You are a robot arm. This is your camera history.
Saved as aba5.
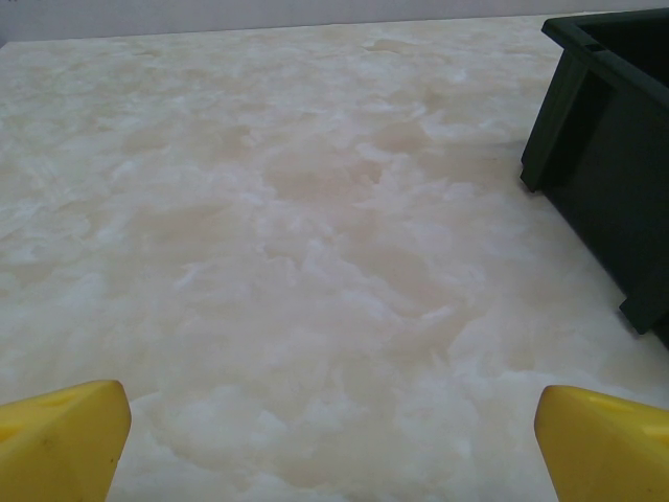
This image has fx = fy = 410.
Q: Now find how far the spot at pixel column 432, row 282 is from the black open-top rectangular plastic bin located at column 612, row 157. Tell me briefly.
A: Straight line: 3.7 in.
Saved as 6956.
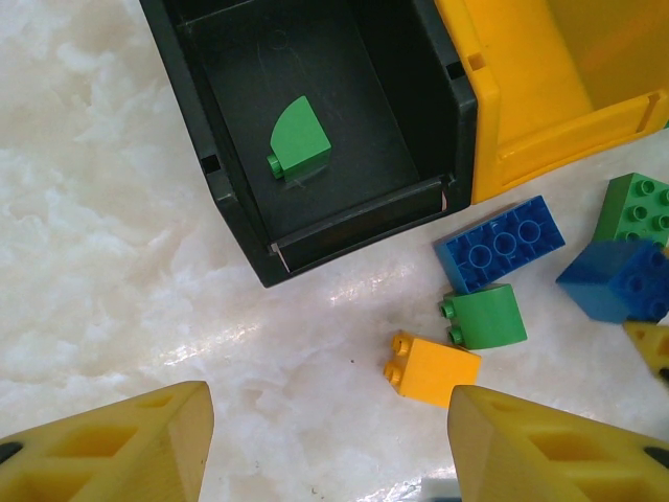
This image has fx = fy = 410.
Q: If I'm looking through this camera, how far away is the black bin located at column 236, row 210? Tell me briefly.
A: Close to 6.9 in.
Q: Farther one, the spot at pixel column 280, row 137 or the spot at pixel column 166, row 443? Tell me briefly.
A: The spot at pixel column 280, row 137.
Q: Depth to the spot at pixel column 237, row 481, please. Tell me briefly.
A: About 9.4 in.
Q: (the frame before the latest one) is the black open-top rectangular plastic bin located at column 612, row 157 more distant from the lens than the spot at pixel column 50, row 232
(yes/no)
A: No.
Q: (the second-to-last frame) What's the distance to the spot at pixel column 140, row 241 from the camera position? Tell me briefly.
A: Roughly 8.5 in from the viewpoint.
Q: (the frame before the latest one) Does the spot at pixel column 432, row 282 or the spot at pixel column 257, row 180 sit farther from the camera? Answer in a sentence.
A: The more distant is the spot at pixel column 257, row 180.
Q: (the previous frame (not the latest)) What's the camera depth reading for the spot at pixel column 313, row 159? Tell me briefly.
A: Looks like 10.1 in.
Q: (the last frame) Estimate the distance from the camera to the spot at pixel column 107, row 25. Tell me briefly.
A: About 9.8 in.
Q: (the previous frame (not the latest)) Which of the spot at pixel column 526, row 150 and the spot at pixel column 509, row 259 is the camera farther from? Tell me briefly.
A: Looks like the spot at pixel column 526, row 150.
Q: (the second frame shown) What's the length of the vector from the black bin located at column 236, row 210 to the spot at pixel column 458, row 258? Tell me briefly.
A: That's roughly 5.1 in.
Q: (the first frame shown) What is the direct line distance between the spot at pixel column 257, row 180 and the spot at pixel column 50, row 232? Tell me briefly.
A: Straight line: 4.6 in.
